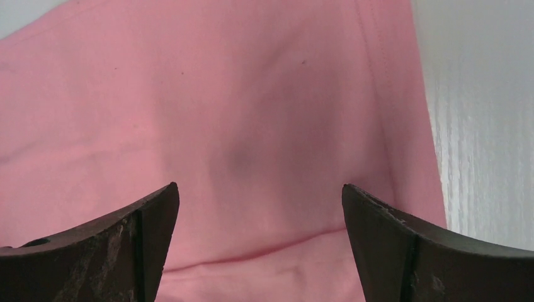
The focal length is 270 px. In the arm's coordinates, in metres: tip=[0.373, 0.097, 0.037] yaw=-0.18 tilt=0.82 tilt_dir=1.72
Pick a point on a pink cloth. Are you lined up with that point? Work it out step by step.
Pink cloth: at (249, 100)
Spot straight below the gripper: (270, 183)
Error right in the picture ~ -0.013 m
Error up in the picture ~ 0.049 m
Picture right, in the arm's axes = (cos(yaw), sin(yaw)) = (cos(-0.18), sin(-0.18)) = (0.984, -0.179)
Picture up, in the arm's axes = (-sin(yaw), cos(yaw)) = (0.179, 0.984)
Move = error right * picture right + error up * picture up = -0.013 * (0.984, -0.179) + 0.049 * (0.179, 0.984) = (-0.004, 0.051) m
Goal = tip + move = (0.373, 0.097) + (-0.004, 0.051) = (0.369, 0.148) m
Distance to move = sqrt((-0.004)**2 + 0.051**2) = 0.051 m
Lined up (within 0.02 m)? 0.051 >= 0.02, so no
